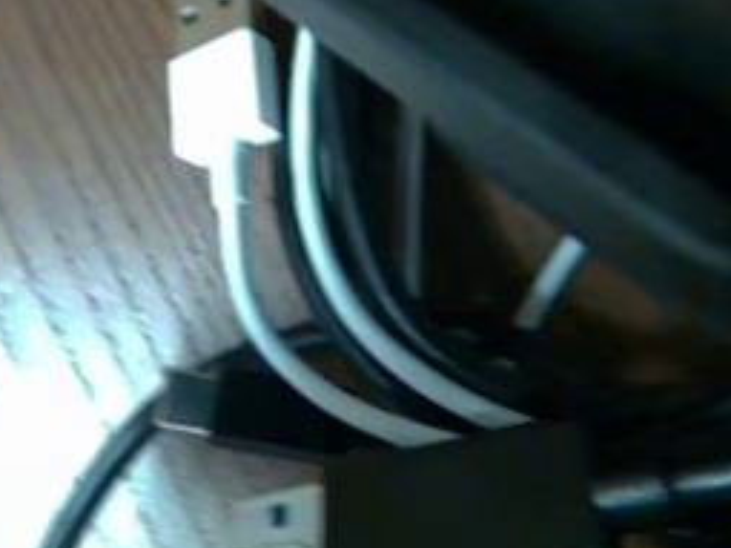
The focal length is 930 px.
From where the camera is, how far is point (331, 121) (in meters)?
0.12

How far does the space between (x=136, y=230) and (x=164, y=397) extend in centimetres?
2.5

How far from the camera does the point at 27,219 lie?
5.32 inches

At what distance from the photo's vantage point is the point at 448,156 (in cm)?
12.9

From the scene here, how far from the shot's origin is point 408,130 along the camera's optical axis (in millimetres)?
125

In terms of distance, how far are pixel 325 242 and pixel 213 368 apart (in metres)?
0.03

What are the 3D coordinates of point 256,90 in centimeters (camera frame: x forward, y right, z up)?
(12.0, -1.4, 2.4)

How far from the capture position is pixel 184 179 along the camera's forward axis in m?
0.13

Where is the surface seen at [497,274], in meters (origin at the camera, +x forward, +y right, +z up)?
(0.129, 0.017, 0.000)

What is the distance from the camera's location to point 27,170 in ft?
0.44

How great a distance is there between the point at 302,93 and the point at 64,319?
0.169 ft

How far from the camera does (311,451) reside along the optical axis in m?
0.13

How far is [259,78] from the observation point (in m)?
0.12

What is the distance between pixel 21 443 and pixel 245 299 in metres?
0.05

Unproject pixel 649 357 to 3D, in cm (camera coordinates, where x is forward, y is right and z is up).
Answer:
(12.8, 3.6, -1.1)

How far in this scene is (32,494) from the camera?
13.9 cm
